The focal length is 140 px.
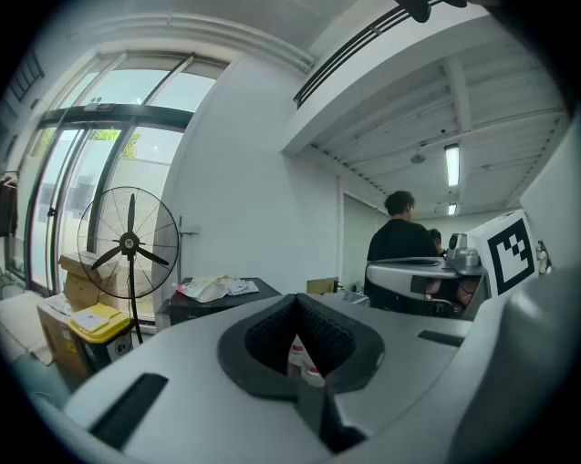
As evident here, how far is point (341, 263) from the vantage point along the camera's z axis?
84.07 inches

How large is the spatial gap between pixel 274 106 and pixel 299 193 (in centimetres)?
138.6

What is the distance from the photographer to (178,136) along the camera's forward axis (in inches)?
44.68

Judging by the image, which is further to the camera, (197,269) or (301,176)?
(301,176)

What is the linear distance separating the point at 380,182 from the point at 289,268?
9.033 feet

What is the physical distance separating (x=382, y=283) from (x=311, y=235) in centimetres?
172.6

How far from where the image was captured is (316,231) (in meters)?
1.893

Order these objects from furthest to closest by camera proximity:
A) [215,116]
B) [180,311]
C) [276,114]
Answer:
[276,114], [215,116], [180,311]

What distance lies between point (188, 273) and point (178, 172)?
0.924m

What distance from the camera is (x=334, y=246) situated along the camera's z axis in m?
2.092

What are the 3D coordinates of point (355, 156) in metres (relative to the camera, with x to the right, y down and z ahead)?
(1.054, -1.235, 1.952)

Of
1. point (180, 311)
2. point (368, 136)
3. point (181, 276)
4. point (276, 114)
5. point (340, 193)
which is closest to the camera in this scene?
point (180, 311)

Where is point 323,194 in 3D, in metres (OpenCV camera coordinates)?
(0.495, -0.566, 2.005)

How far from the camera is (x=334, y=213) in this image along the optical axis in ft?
6.978

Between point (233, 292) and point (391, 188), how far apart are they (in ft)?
12.349

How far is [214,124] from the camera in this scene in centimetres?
116.3

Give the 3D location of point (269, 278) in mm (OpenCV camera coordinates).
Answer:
(-232, 517, 1475)

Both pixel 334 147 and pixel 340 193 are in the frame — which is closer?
pixel 334 147

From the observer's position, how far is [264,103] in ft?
4.867

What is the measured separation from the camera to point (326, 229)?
2.000 metres

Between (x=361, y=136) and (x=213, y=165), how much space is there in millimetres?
1852

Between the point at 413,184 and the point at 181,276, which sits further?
the point at 413,184

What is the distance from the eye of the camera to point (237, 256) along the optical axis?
4.269 feet
